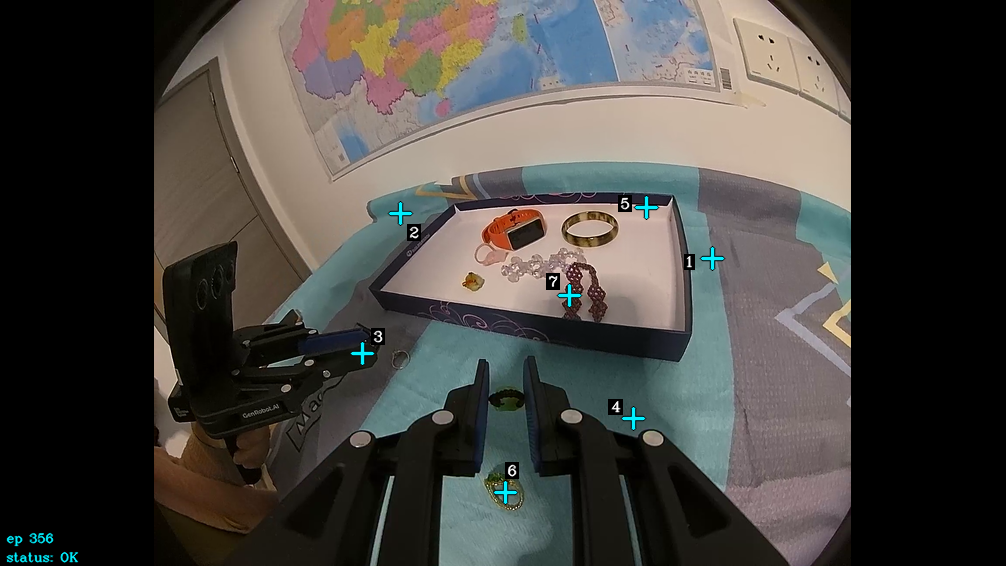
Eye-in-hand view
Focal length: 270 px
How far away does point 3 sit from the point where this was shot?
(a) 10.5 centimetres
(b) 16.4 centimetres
(b)
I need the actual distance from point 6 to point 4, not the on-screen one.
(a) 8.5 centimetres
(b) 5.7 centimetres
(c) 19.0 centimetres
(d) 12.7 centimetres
(a)
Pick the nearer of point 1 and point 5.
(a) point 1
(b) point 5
(a)
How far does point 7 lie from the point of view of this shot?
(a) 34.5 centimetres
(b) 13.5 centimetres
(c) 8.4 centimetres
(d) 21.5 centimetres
(d)
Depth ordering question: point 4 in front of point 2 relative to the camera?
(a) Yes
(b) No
(a)
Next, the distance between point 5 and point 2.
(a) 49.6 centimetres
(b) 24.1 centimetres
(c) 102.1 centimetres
(a)
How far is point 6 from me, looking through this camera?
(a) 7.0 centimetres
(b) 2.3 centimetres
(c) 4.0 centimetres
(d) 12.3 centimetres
(d)
